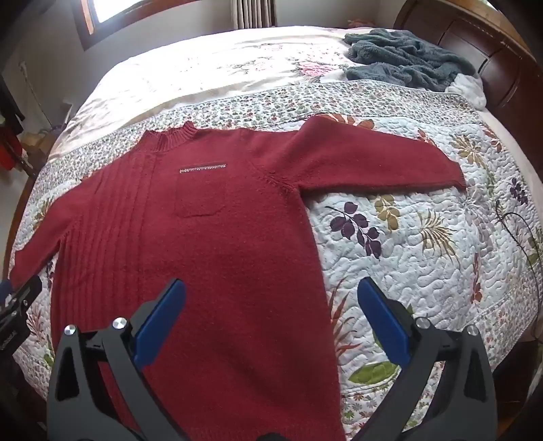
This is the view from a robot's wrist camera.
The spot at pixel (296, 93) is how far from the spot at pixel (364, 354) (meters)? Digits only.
0.542
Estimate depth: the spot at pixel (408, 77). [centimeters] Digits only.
46.2
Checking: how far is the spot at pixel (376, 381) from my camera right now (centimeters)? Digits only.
18.9
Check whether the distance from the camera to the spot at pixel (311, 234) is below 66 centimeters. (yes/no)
yes
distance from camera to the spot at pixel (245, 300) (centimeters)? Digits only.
23.7
